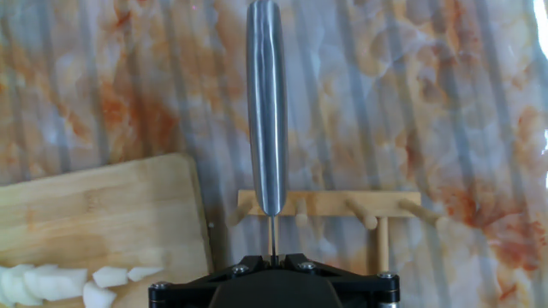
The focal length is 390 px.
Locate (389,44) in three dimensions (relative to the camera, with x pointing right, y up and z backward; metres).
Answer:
(0.101, 0.104, -0.351)

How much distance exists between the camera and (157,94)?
365mm

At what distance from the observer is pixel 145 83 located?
0.366 metres

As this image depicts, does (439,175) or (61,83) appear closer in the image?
(439,175)

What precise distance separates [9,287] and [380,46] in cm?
38.5

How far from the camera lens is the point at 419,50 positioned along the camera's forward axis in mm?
349

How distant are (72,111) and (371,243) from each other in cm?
30.6

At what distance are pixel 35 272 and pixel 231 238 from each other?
0.165 meters

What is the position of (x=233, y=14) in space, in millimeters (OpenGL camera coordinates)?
(-41, 136, -362)

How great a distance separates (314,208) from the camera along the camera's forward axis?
33.8 centimetres

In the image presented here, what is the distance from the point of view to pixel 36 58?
1.226 feet

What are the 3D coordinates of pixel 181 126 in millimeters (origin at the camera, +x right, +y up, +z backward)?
(-90, 31, -363)

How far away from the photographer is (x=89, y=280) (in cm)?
34.4

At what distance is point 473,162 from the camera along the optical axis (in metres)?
0.344

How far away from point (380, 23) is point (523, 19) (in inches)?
4.94

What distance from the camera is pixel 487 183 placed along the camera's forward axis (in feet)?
1.124

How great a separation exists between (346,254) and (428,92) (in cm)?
16.3

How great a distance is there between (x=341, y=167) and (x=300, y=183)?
0.040 meters

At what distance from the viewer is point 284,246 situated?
0.353 metres

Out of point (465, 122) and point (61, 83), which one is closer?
point (465, 122)

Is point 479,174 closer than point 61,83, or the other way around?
point 479,174
